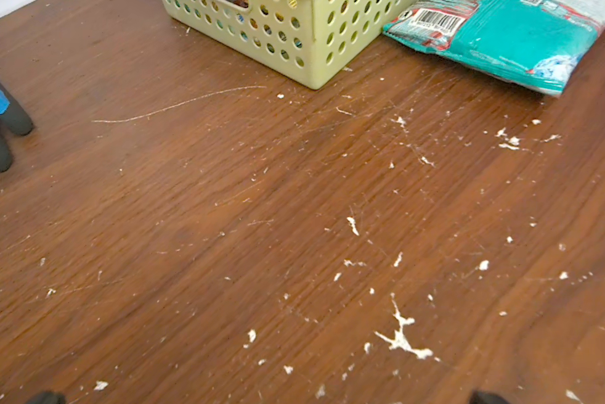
Does the basket at x=303, y=29 sit on the left-hand side of the gripper in this picture?
Answer:
No.
How long is a straight line from the fingertips to the teal glossy candy packet at x=520, y=8?
Answer:
32.9 cm.
In the gripper's frame of reference, is the basket at x=303, y=29 up or down from the jaws' axis, and how much?
Answer:
3.7 cm up.
How far in front of the tool tip does the basket at x=303, y=29 sit along the approach axis, ignoring sideways offset?
Answer:
23.2 cm.
